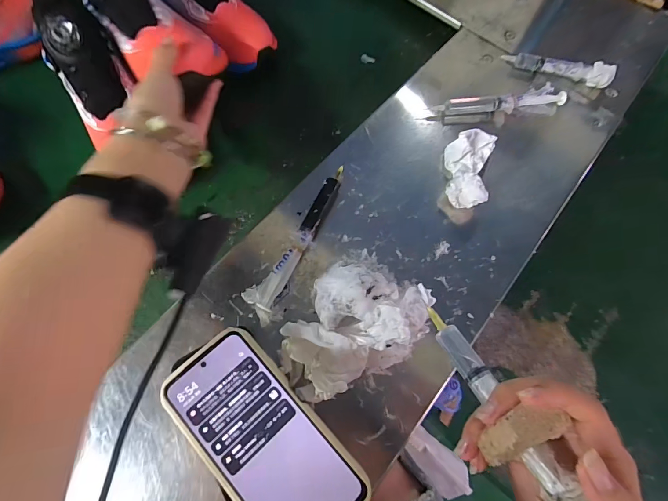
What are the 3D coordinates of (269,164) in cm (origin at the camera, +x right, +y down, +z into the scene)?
(-8.0, -10.6, 42.7)

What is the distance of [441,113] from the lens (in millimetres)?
417

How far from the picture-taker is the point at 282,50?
0.504m

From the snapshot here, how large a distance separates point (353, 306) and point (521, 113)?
338mm

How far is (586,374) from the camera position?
1.035 meters

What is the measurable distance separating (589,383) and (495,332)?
0.309 metres

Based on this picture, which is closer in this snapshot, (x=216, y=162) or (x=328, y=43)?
(x=216, y=162)

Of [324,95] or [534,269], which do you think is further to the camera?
[534,269]

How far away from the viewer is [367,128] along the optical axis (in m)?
0.406

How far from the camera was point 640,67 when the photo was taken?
18.10 inches

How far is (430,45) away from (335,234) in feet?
1.117

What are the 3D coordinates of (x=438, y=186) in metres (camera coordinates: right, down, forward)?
(0.116, -0.071, 0.386)

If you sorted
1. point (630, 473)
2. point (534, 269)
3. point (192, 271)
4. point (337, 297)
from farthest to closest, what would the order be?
1. point (534, 269)
2. point (337, 297)
3. point (192, 271)
4. point (630, 473)

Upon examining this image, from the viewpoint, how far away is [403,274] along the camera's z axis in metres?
0.344

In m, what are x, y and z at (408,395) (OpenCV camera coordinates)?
(0.087, 0.171, 0.410)

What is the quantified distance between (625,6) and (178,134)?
2.130ft

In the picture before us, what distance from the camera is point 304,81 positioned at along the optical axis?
0.482 metres

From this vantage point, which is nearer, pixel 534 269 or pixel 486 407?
pixel 486 407

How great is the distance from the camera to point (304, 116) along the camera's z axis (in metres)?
0.455

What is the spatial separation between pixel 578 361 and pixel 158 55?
1264 millimetres

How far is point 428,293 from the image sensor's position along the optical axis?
32.0cm

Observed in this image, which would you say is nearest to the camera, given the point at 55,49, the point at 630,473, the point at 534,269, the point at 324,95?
the point at 630,473

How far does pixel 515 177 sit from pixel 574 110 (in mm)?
143
